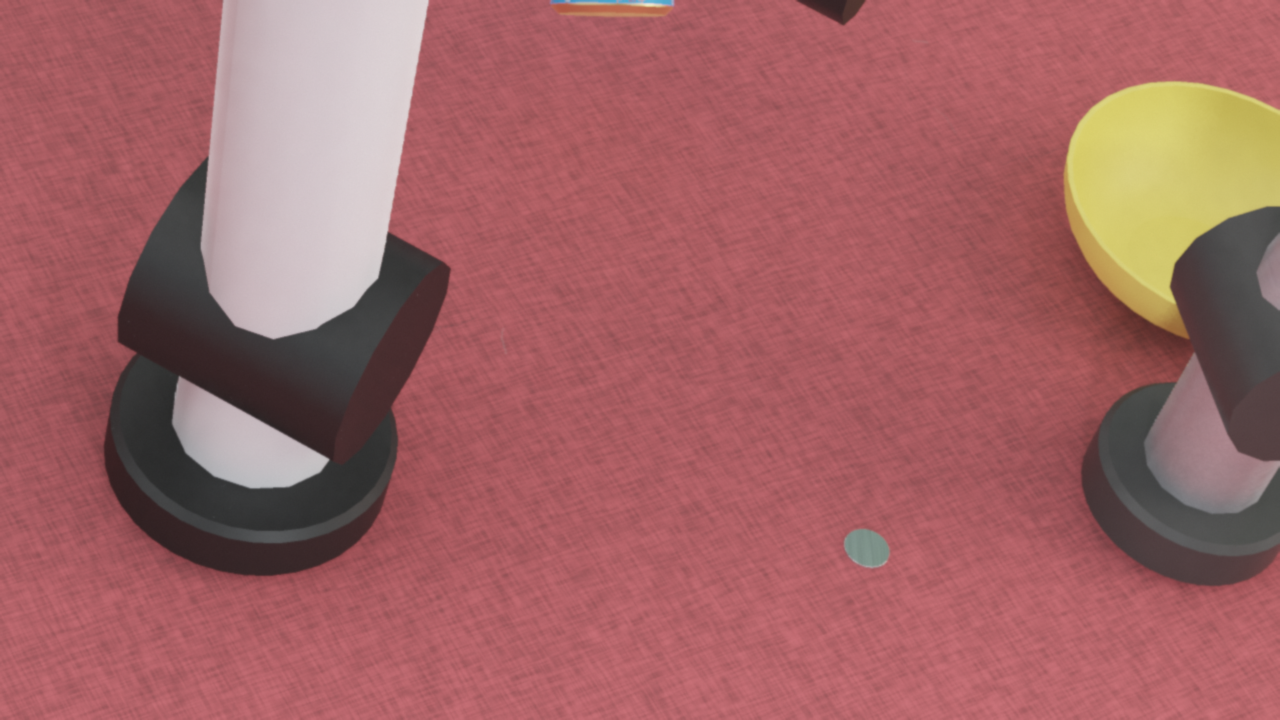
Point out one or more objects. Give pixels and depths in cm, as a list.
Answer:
- coin (866, 549): 168.8 cm

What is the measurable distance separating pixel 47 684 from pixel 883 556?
43.5 centimetres

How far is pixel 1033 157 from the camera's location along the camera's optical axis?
75.15 inches

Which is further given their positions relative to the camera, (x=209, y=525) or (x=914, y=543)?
(x=914, y=543)

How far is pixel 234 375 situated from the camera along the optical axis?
1.502 m

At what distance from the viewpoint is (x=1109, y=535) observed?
1.730m

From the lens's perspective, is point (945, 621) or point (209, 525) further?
point (945, 621)

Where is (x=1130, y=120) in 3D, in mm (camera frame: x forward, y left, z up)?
(1892, -282, 138)

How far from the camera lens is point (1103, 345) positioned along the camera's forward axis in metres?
1.825

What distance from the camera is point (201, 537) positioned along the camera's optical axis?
61.58 inches

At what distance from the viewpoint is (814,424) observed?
5.699 feet

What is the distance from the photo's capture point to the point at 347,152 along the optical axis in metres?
1.368

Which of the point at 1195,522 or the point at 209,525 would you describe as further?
the point at 1195,522

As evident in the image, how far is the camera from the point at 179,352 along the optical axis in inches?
59.36

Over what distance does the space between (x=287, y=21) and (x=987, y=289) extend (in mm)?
638

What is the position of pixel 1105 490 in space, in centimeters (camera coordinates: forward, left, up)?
(172.3, -24.3, -6.8)

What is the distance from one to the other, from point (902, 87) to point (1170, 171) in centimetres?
16.3

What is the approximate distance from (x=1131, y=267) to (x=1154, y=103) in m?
0.101
